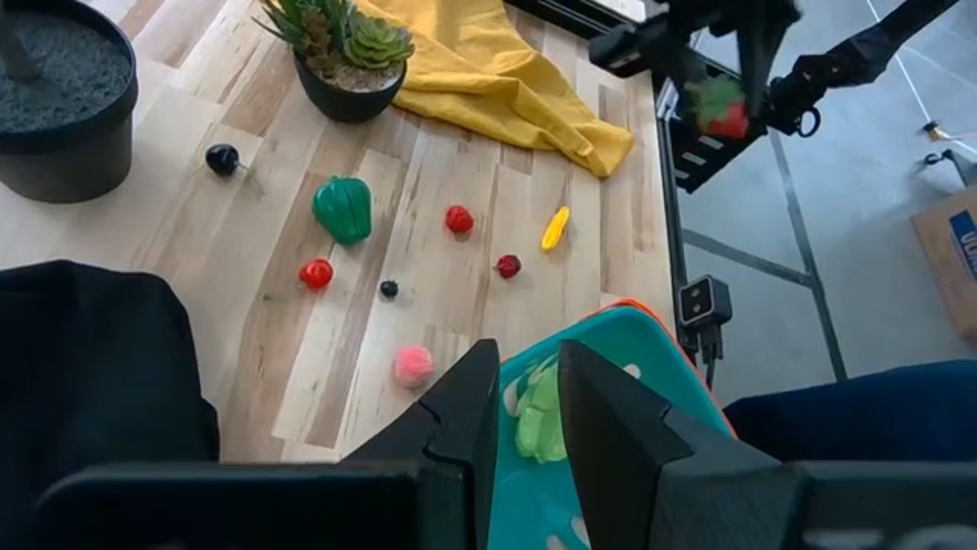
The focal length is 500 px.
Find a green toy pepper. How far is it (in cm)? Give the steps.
Position in the image: (341, 203)
Opposite edges: (341, 177), (341, 243)
Apparent size = 243 - 177 = 66 px
Actual size ~ 5.4 cm
Distance = focal length * actual size / apparent size = 500 * 5.4 / 66 = 40.9 cm
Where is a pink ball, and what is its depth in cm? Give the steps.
Position in the image: (415, 361)
Opposite edges: (414, 346), (414, 387)
Apparent size = 387 - 346 = 41 px
Actual size ~ 3.2 cm
Distance = focal length * actual size / apparent size = 500 * 3.2 / 41 = 39.0 cm
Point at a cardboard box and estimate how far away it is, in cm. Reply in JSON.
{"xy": [944, 222], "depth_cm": 268.1}
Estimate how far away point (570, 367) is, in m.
0.092
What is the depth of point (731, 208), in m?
2.196
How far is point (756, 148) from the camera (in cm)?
252.4
